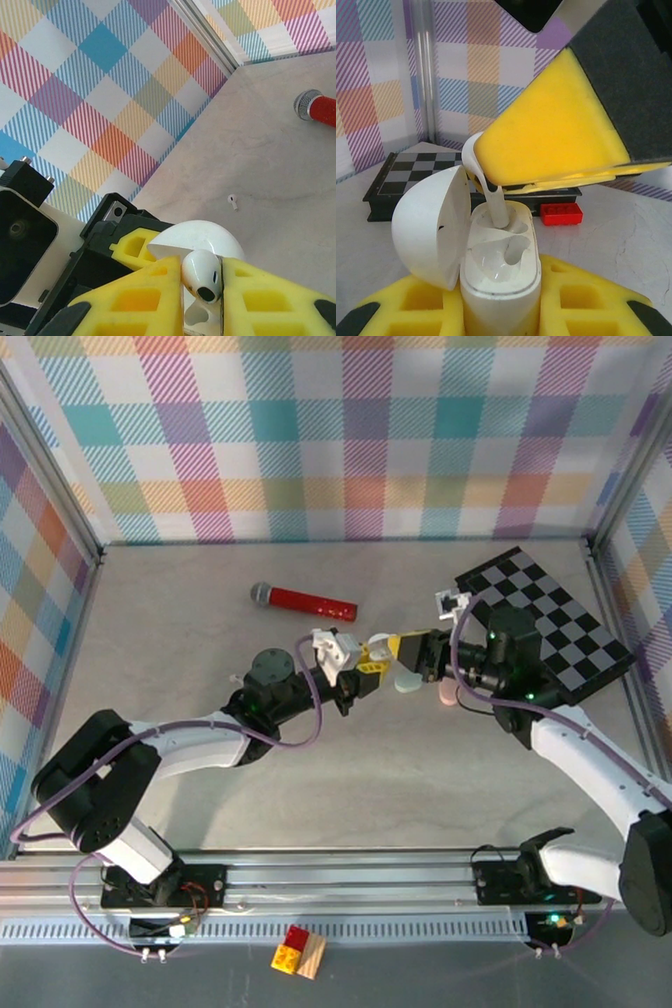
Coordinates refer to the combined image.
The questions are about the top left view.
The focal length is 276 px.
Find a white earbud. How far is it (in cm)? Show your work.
Location: (202, 273)
Opposite edges: (200, 249), (202, 302)
Span in the image = √((202 − 200)² + (302 − 249)²) = 53 px
Physical span ≈ 1.5 cm
Distance from the camera = focal length × physical span ÷ span in the image = 276 × 1.5 ÷ 53 = 7.8 cm
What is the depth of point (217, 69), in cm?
86.0
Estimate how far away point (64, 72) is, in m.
0.657
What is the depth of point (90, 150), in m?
0.720
